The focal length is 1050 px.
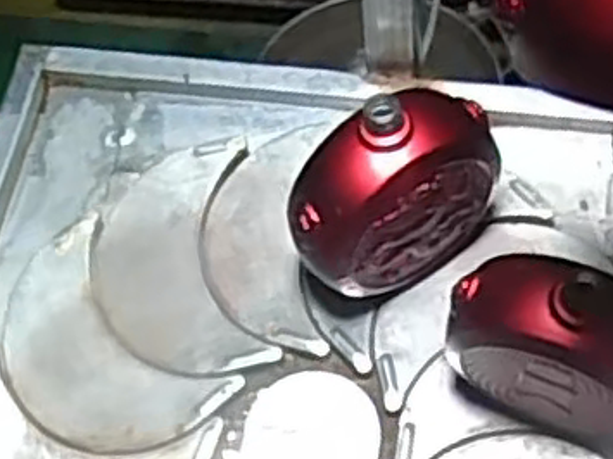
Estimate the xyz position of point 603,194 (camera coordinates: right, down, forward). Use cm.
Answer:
(21.5, -2.5, 75.3)

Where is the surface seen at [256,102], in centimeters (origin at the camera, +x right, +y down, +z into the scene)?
(-3.7, -9.5, 80.3)

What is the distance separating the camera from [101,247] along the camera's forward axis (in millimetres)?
759

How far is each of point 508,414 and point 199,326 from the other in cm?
21.6

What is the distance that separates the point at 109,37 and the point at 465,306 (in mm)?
1309

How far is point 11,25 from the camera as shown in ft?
5.586

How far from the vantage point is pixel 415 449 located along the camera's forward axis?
2.167ft

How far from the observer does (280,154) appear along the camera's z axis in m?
0.777

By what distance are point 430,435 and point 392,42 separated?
286mm

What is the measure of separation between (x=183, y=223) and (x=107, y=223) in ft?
0.181

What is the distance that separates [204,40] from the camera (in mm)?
1758

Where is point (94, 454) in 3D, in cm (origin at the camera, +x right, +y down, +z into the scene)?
(-13.7, 14.7, 69.0)

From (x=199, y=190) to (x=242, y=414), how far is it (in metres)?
0.169

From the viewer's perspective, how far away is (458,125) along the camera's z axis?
630 millimetres

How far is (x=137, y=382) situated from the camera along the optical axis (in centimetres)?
70.8

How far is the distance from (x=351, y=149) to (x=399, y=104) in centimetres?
3.8

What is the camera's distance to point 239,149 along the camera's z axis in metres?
0.779

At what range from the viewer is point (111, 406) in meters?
0.702
